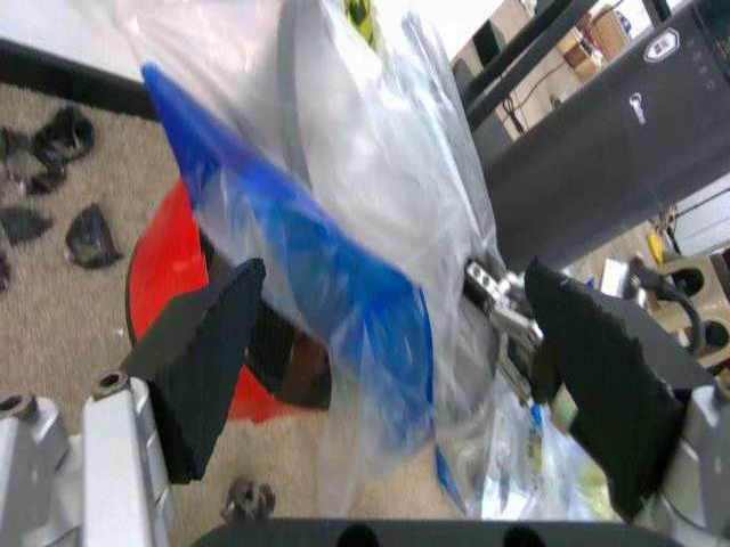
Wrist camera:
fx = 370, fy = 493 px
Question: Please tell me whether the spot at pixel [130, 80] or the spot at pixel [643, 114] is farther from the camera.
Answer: spot at pixel [643, 114]

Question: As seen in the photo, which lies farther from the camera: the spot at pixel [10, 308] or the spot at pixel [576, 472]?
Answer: spot at pixel [576, 472]

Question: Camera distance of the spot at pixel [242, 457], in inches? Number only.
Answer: 19.0

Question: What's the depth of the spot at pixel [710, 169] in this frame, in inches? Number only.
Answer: 22.1

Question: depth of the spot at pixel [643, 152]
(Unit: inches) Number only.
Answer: 23.4

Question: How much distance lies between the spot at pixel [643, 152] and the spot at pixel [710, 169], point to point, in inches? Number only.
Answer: 3.4

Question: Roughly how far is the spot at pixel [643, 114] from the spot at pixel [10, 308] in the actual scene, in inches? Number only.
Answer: 34.0

